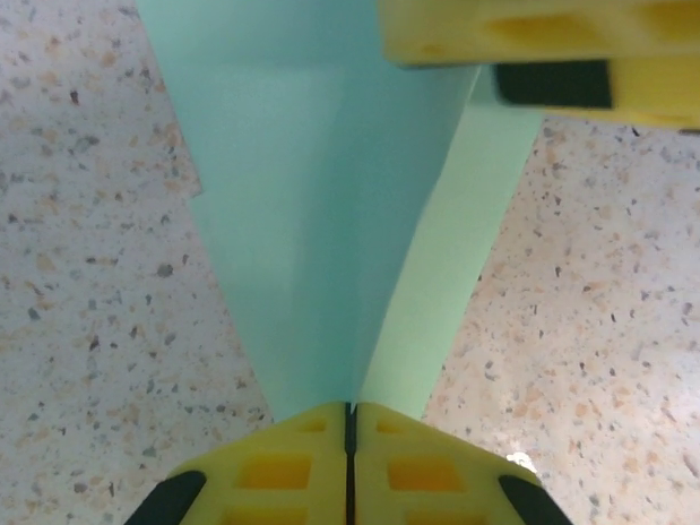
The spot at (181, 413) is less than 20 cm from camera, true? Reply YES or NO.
YES
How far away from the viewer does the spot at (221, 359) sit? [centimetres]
Depth: 10.4 cm.
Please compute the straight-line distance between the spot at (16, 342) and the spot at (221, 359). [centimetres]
Estimated: 4.7 cm.
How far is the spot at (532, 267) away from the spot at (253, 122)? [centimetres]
Roughly 8.1 cm.
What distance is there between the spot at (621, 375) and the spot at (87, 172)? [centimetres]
Around 14.4 cm.
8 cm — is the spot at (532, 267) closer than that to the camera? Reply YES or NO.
NO
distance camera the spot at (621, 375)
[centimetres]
11.4 cm or so.
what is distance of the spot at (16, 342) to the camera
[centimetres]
It's about 9.9 cm away.
